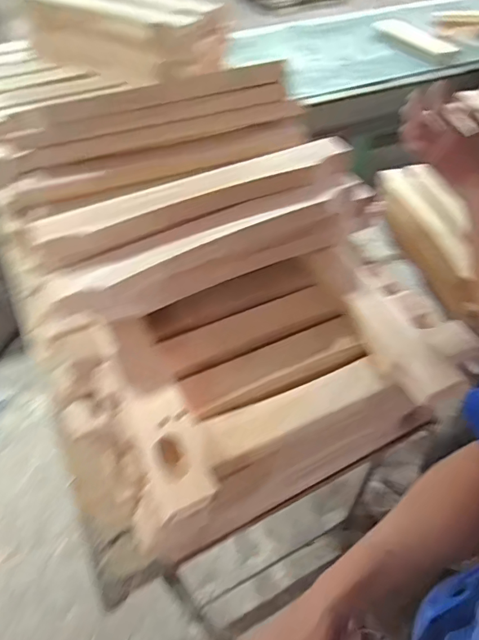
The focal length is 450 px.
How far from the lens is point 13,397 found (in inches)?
68.53

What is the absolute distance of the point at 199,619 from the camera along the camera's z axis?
4.024 ft

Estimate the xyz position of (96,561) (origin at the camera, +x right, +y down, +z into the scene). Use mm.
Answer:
(-206, 350, 644)

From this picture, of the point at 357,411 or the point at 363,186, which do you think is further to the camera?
the point at 363,186

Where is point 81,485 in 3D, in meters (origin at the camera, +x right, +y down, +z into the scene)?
(-0.247, 0.260, 0.702)

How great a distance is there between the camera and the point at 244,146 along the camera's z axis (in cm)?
82.2

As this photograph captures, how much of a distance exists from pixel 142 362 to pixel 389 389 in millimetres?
339

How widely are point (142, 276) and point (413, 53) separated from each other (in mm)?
2046

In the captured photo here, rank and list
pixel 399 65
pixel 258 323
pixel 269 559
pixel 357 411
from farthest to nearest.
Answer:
pixel 399 65 > pixel 269 559 > pixel 258 323 > pixel 357 411

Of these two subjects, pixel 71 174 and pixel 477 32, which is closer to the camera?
pixel 71 174

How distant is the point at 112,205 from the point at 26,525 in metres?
1.249

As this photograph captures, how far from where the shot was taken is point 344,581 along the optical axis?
41.3cm

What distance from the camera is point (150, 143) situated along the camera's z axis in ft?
2.690

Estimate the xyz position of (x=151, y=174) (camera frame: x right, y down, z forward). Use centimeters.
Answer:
(-15.4, -25.5, 79.5)

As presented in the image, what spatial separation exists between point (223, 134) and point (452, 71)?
69.18 inches

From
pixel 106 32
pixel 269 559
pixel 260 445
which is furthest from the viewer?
pixel 269 559

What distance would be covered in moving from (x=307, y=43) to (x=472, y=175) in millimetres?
1916

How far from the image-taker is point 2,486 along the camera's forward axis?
1445mm

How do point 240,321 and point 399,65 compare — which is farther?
point 399,65

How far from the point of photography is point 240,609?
1.210 metres

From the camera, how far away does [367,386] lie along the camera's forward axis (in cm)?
60.0

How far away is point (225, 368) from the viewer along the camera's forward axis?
25.16 inches

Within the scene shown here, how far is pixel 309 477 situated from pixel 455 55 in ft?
7.066
